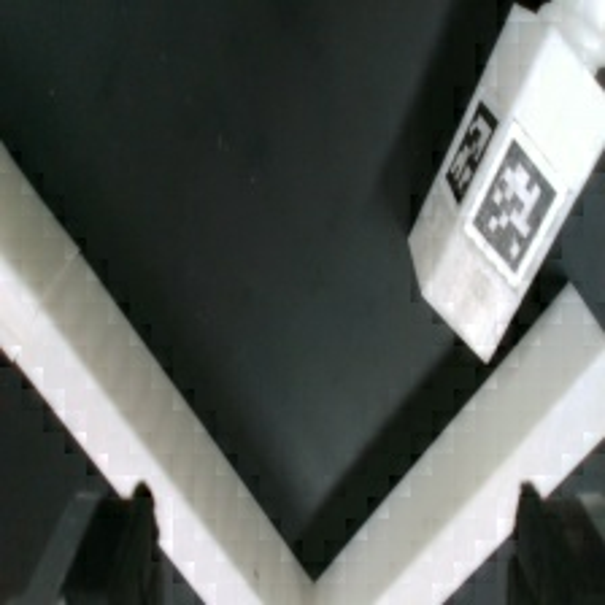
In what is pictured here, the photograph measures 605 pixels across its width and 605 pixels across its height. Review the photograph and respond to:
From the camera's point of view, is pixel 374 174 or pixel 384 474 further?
pixel 384 474

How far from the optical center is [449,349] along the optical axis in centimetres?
19.2

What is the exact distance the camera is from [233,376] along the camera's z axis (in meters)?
0.20

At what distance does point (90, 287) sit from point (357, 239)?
0.377 feet

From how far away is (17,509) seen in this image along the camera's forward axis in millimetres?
225

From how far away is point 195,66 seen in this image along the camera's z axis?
16.6 cm

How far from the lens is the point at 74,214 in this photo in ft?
0.60

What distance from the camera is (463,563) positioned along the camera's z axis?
7.36 inches

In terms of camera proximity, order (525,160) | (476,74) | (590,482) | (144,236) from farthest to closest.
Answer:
(590,482), (144,236), (476,74), (525,160)

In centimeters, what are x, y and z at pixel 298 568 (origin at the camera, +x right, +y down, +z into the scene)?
(-0.4, 7.8, 22.0)

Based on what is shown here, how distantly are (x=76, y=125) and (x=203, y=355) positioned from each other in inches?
2.94

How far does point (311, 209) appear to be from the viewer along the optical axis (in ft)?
0.59

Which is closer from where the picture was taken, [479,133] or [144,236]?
[479,133]

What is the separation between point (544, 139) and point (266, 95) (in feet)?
0.32

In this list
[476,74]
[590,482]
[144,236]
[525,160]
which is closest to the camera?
[525,160]

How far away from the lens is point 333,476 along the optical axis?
8.36 inches

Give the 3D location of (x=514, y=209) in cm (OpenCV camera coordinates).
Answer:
(7.0, -1.7, 14.5)

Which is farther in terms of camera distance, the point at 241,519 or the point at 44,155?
the point at 241,519

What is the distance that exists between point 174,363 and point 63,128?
72mm

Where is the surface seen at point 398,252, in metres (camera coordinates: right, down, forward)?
(0.039, -0.011, 0.182)

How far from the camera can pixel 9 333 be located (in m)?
0.17

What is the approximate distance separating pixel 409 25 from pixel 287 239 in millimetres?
67

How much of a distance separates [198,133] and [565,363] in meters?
0.15
